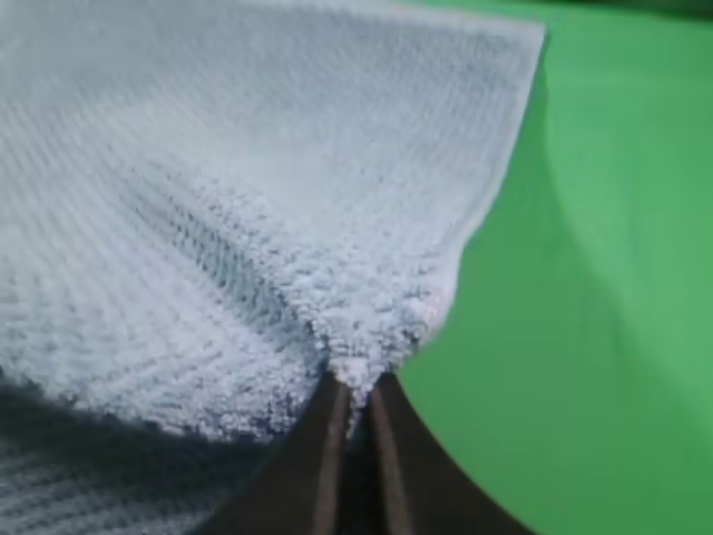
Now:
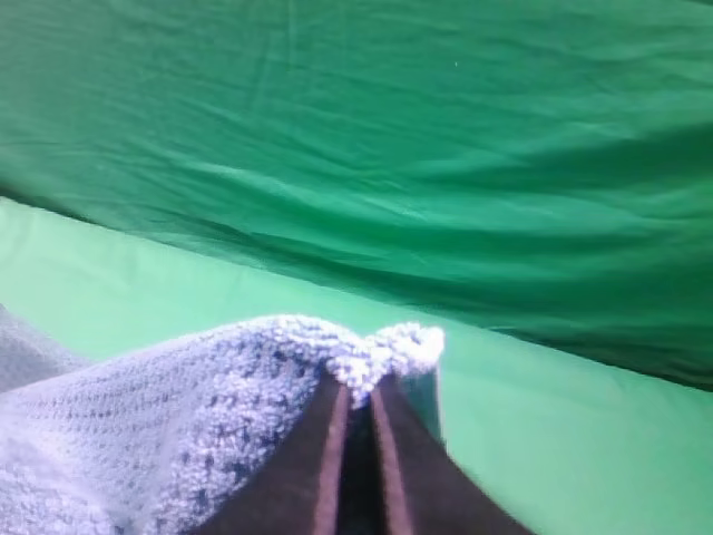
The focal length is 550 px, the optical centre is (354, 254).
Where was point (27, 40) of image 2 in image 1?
out of view
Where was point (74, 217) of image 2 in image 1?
out of view
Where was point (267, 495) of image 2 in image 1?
on the gripper
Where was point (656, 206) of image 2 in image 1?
out of view
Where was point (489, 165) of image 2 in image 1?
out of view
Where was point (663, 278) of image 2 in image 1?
out of view
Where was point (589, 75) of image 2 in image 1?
out of view
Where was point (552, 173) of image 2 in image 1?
out of view
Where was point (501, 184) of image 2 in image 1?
out of view
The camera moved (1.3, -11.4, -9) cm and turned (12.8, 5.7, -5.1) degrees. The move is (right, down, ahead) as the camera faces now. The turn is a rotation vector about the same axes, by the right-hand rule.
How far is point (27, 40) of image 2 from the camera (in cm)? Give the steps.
Match in image 1: out of view, so can't triangulate
Depth ≈ 43.8 cm
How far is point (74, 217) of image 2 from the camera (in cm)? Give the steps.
Match in image 1: out of view, so can't triangulate
Depth ≈ 56.8 cm
